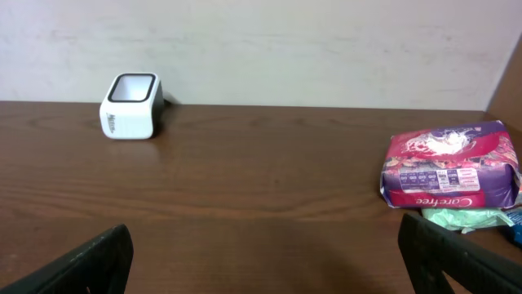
Relative to the gripper, how far over to the left or right is the pale green packet seen at <461, 218> in inches? Use signs: + is right.
+9.0
Is the pink packet seen at <449, 166> less than 8 inches from where the fingers end?
nope
In this picture, how far from the camera is the pale green packet seen at <461, 218> in inches?
11.7
